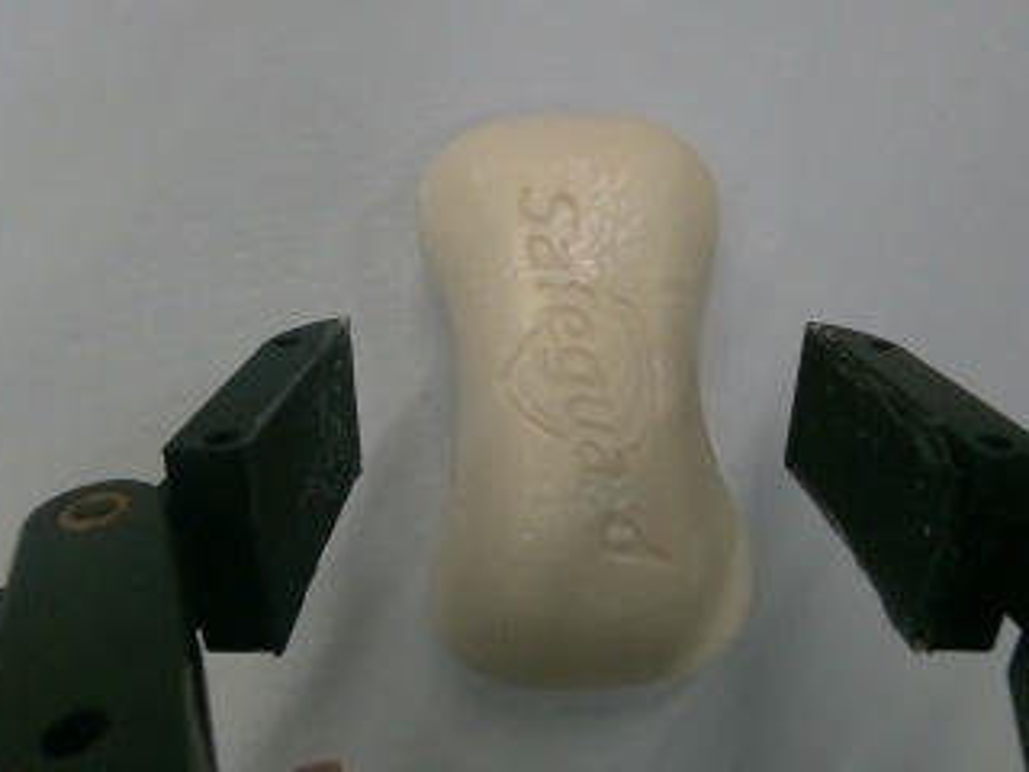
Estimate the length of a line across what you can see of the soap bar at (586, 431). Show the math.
Real span ≈ 8.7 cm
Edge pixels: (578, 116), (594, 685)
Span in pixels = sqrt((594 - 578)^2 + (685 - 116)^2) = 569 px
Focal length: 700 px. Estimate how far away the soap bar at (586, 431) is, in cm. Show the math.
Distance = focal length * real span / span in pixels = 700 * 8.7 / 569 = 10.7 cm
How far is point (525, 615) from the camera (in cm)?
10.0
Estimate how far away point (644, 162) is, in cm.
10.7
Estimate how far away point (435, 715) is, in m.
0.124
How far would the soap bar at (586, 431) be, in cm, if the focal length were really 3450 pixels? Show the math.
Distance = focal length * real span / span in pixels = 3450 * 8.7 / 569 = 52.8 cm
